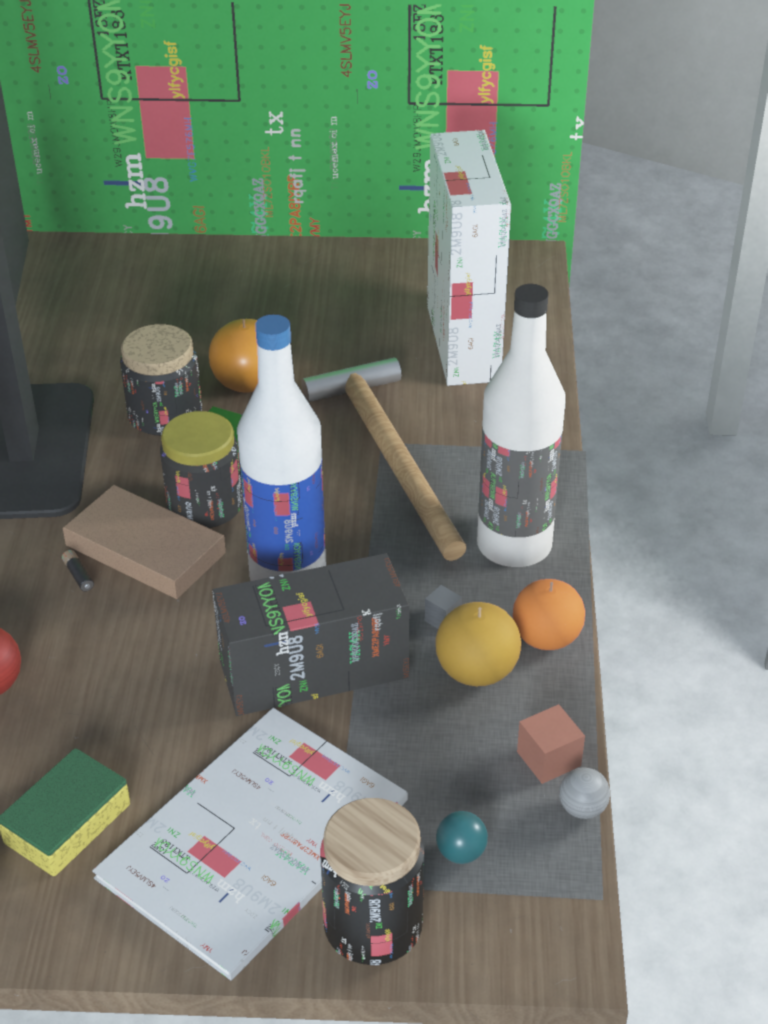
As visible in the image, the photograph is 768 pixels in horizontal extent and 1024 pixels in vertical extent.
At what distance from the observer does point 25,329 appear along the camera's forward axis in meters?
1.898

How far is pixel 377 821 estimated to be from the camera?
47.67 inches

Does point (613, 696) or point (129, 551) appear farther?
point (613, 696)

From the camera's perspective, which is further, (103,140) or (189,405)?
(103,140)

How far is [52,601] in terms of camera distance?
1558mm

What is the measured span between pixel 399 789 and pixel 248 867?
0.148m

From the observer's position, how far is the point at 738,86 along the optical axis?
3.565m

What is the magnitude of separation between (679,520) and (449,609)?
141.8cm

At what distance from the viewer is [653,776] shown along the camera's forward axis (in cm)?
241.5

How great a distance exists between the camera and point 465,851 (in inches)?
51.17

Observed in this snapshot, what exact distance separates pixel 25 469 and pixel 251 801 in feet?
1.689

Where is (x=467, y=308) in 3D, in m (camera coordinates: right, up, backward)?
(0.091, 0.222, -1.744)

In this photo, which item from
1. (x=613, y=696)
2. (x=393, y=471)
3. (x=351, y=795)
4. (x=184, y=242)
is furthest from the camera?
(x=613, y=696)

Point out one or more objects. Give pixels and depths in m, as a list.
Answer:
- box (312, 633): 1.403 m
- ball (461, 837): 1.299 m

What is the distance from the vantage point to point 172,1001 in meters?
1.241

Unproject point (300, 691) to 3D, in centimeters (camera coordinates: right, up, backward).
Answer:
(-7.6, -16.3, -144.9)

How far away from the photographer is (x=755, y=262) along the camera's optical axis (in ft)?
9.056

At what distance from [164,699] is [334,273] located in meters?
0.715
